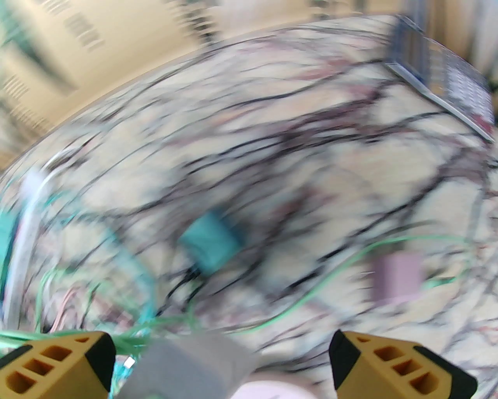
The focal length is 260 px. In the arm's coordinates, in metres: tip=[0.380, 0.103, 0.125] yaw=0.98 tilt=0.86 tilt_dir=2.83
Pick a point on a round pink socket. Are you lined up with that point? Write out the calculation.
Round pink socket: pixel (262, 389)
Spot straight below the gripper: (274, 307)
Offset right in the picture ≈ -0.004 m
Offset up in the picture ≈ -0.065 m
Picture right, in the arm's axes = (cos(yaw), sin(yaw)) = (cos(0.98), sin(0.98)) = (0.557, 0.830)
Picture up, in the arm's axes = (-sin(yaw), cos(yaw)) = (-0.830, 0.557)
Move = offset right × picture right + offset up × picture up = -0.004 × (0.557, 0.830) + (-0.065) × (-0.830, 0.557) = (0.052, -0.040) m
Target = tip + move = (0.380, 0.103) + (0.052, -0.040) = (0.432, 0.063) m
Distance to move = √(0.052² + (-0.040)²) = 0.066 m
Lined up (within 0.02 m)? 0.066 ≥ 0.02, so no
